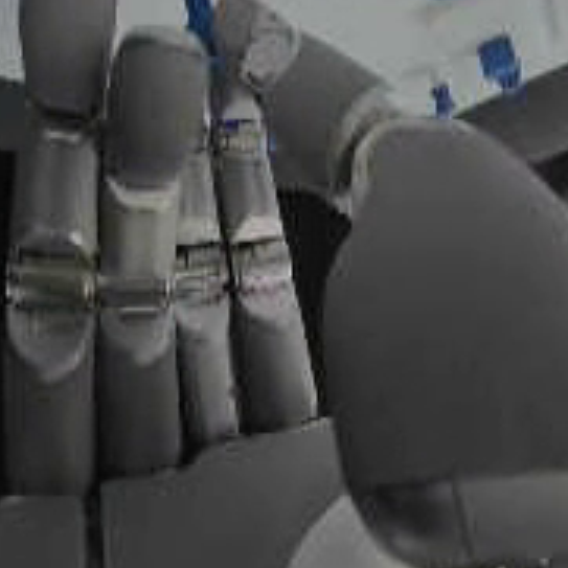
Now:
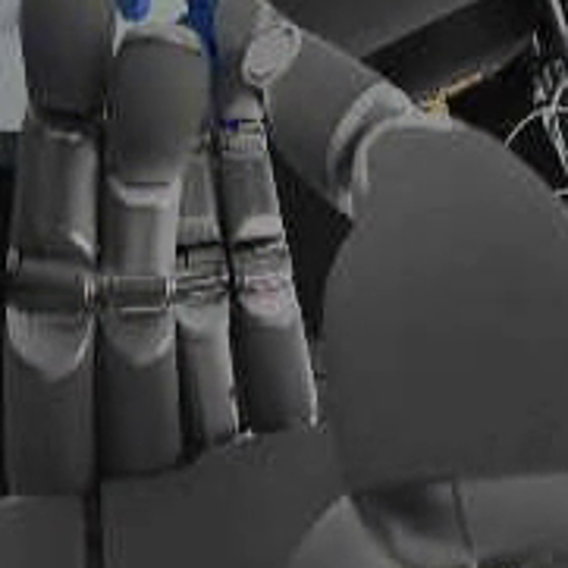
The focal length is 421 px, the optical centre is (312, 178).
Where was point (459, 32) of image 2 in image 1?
out of view
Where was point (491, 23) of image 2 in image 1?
out of view
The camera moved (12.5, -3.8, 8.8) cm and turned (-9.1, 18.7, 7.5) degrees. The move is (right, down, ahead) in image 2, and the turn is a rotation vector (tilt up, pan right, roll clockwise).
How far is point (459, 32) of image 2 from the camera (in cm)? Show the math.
In image 1: out of view, so can't triangulate
Estimated depth ≈ 130.6 cm
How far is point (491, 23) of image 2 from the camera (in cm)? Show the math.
In image 1: out of view, so can't triangulate
Estimated depth ≈ 128.3 cm
